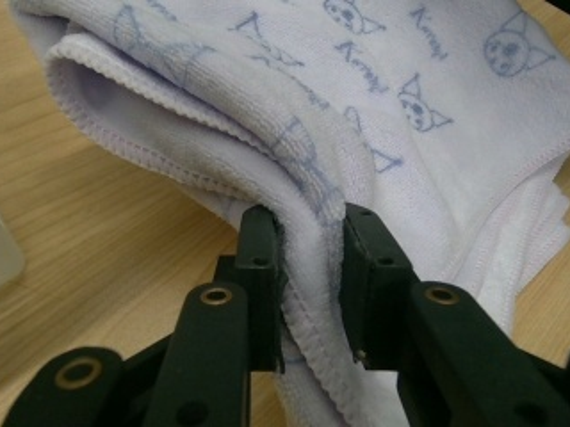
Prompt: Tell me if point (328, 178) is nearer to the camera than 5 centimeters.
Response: nope

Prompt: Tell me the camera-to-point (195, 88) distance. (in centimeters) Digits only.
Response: 8.8

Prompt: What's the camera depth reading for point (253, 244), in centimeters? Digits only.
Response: 8.3

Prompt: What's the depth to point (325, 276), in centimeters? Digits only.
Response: 9.5

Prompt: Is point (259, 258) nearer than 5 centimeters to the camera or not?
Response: nope

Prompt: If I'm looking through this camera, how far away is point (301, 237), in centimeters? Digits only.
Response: 9.4

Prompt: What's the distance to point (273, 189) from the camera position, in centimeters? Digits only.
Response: 9.4

